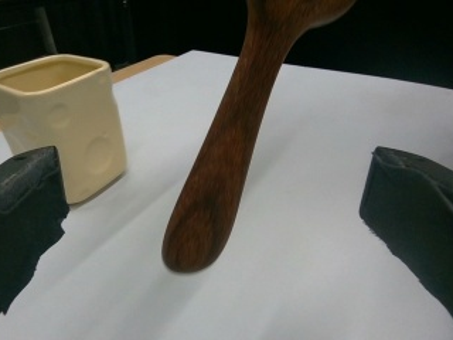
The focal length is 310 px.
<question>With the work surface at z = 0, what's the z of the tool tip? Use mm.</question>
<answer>about 121 mm</answer>
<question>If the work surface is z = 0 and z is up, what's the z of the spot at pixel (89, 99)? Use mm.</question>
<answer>about 94 mm</answer>
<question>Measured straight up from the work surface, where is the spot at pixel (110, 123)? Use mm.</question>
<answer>about 66 mm</answer>
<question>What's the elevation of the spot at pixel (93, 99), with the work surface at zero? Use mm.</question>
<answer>about 92 mm</answer>
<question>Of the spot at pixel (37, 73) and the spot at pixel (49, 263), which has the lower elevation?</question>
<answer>the spot at pixel (49, 263)</answer>
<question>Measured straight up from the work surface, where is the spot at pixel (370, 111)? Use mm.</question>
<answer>about 0 mm</answer>
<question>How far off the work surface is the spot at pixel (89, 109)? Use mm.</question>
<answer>about 87 mm</answer>
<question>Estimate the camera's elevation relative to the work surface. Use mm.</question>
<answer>about 189 mm</answer>
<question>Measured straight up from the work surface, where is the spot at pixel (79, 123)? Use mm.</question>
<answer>about 79 mm</answer>
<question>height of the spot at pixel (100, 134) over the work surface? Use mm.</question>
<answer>about 60 mm</answer>
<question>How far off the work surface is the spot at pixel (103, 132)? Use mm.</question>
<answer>about 61 mm</answer>
